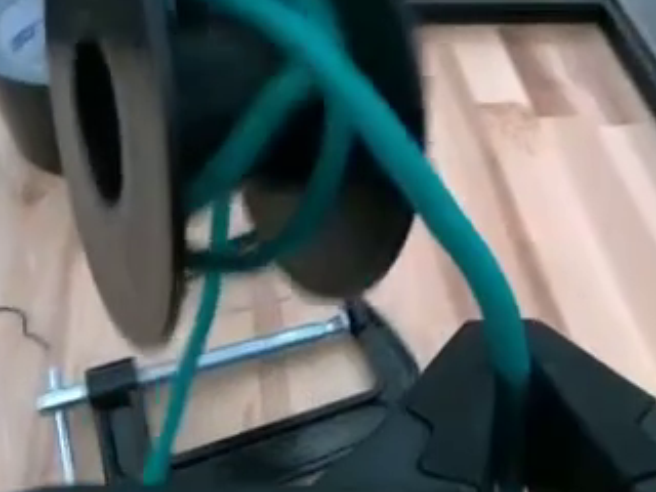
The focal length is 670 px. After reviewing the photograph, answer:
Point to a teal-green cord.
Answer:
(378,113)

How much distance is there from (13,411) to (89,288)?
0.238 feet

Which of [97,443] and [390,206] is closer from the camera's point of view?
[390,206]

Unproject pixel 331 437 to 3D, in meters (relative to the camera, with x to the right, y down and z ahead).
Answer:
(0.003, 0.092, 0.322)

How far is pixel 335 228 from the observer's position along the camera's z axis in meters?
0.105

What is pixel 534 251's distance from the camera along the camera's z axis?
1.328ft

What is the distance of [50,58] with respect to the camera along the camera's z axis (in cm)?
11.8

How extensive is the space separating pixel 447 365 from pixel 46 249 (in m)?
0.359

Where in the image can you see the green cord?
[497, 335]

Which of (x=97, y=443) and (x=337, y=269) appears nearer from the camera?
(x=337, y=269)

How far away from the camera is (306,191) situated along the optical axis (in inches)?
3.99

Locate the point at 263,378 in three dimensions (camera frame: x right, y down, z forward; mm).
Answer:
(-31, 68, 350)

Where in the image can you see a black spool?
[226,105]

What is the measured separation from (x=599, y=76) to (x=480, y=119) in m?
0.124

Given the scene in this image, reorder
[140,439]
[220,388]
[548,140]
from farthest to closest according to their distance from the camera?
[548,140], [220,388], [140,439]

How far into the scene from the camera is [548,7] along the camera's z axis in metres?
0.543

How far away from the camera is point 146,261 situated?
94 mm

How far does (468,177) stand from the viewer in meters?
0.441

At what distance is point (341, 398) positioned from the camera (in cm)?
33.1

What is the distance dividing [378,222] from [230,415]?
0.860 ft
